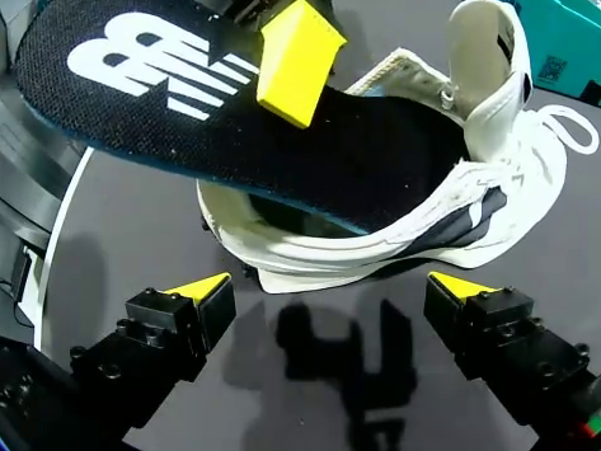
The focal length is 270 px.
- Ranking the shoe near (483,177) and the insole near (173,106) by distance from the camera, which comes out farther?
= shoe
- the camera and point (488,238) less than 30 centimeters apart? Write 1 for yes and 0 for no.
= 1
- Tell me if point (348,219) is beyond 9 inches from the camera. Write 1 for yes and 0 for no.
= 0
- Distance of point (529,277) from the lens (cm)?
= 16.3
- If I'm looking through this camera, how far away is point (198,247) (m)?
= 0.223
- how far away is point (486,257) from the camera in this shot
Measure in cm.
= 16.4
